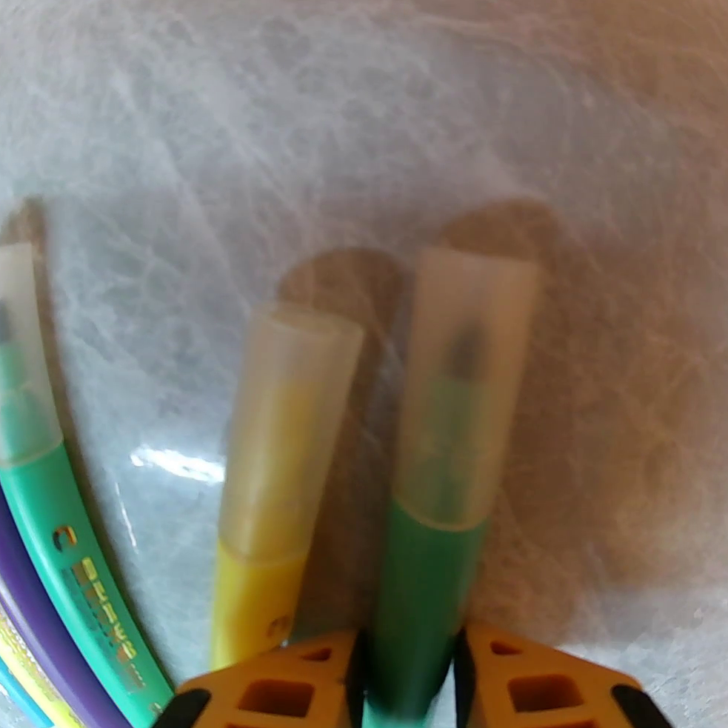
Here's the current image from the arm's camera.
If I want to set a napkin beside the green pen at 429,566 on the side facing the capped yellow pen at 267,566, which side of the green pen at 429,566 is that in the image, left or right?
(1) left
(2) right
1
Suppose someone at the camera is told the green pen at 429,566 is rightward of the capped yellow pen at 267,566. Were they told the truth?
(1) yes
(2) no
1
